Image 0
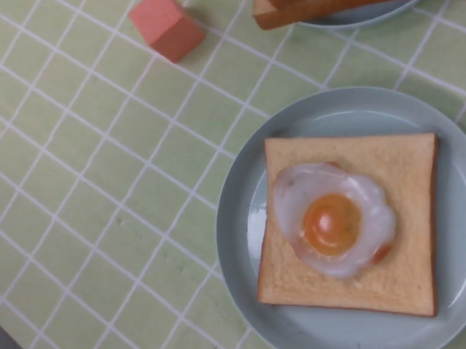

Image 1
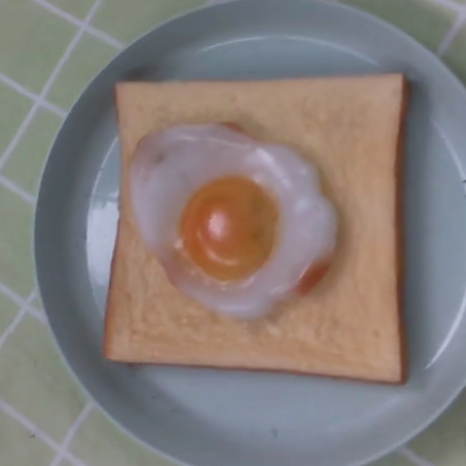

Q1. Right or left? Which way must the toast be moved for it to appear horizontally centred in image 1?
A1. left

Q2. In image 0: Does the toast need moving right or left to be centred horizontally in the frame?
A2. left

